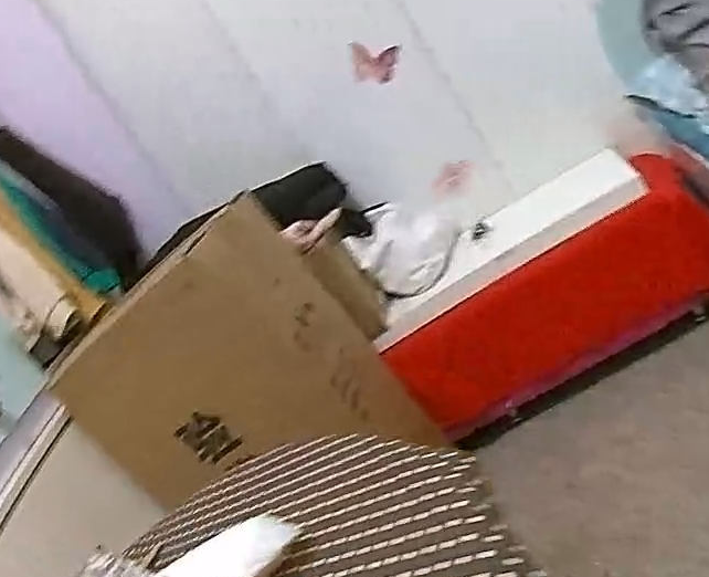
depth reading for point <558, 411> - 1.51 metres
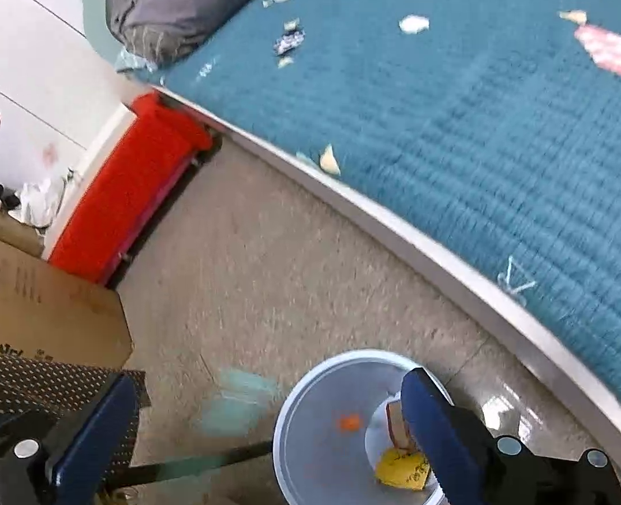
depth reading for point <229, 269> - 1.03 metres
